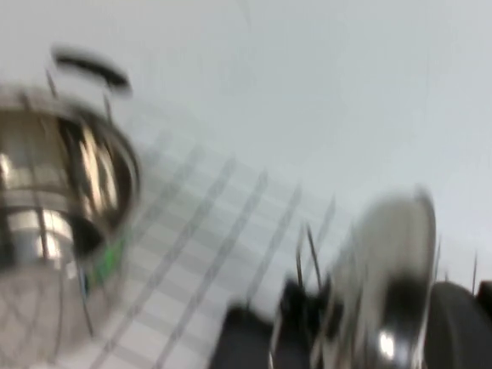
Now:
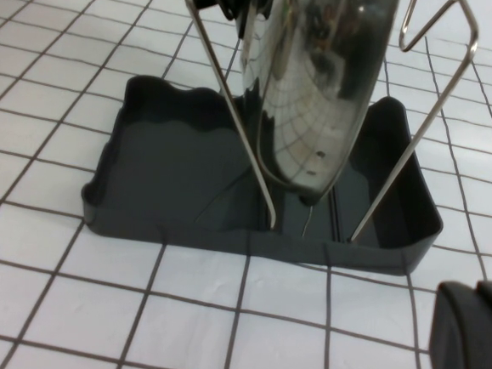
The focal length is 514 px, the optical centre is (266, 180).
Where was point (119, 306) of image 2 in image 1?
out of view
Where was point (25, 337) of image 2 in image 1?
out of view
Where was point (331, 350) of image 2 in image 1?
out of view
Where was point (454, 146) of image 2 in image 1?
out of view
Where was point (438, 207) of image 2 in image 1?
out of view
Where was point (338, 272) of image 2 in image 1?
out of view
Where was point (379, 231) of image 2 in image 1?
out of view
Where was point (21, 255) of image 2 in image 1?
out of view
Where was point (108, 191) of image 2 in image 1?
out of view
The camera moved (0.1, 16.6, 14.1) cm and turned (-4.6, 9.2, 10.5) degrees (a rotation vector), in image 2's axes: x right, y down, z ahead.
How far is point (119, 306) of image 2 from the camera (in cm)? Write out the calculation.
Match in image 1: out of view, so can't triangulate
Estimated depth ≈ 26.3 cm
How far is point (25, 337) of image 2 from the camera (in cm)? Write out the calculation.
Match in image 1: out of view, so can't triangulate
Estimated depth ≈ 24.3 cm
